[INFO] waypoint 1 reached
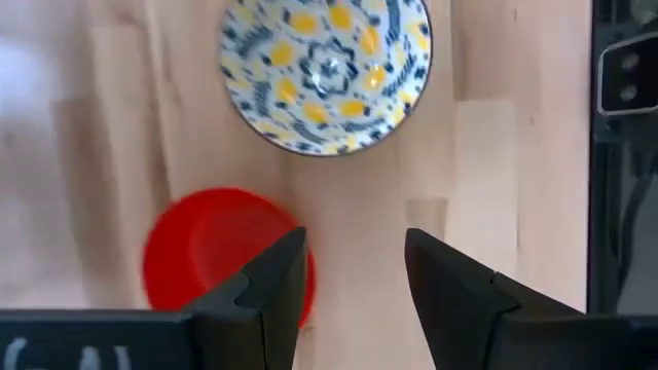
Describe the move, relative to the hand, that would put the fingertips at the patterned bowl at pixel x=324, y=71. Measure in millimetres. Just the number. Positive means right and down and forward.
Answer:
[-16, -53, +156]
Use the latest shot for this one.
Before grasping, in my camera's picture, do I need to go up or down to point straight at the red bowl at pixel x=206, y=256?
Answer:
down
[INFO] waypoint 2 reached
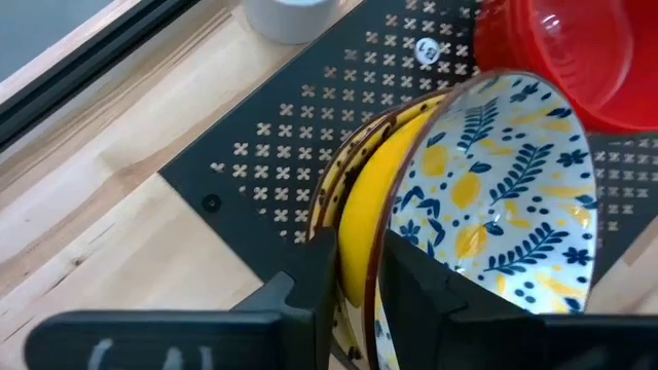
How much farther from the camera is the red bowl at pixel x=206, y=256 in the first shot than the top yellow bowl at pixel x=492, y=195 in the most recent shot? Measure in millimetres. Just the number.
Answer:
119
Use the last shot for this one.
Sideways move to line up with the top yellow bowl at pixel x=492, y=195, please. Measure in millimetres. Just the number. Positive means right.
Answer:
+66
